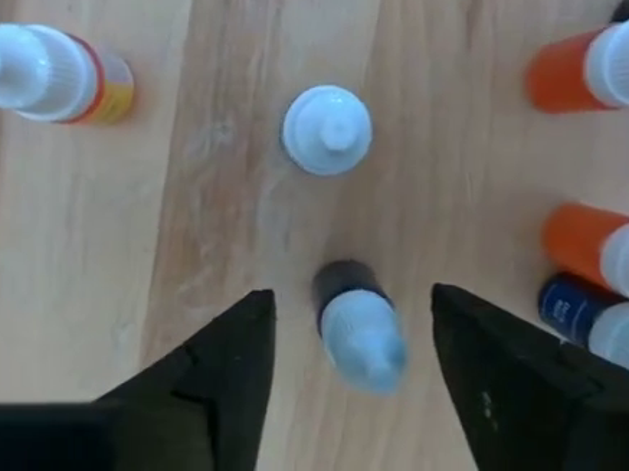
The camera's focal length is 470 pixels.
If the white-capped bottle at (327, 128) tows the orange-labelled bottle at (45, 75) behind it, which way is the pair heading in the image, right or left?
right
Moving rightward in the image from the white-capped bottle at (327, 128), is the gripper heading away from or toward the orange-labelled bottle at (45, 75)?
away from
